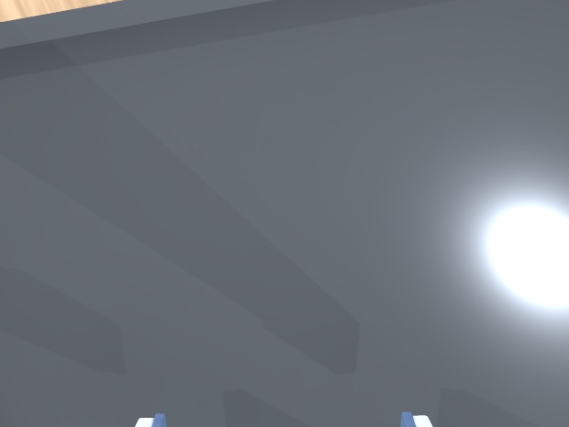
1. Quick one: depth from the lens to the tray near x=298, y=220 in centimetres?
Roughly 12.4 cm.
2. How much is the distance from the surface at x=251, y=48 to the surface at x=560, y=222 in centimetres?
Somewhere around 8.4 cm.
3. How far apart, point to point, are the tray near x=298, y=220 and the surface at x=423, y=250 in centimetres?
3.2 cm
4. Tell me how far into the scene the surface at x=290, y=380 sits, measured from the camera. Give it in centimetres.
Maybe 14.3 cm.
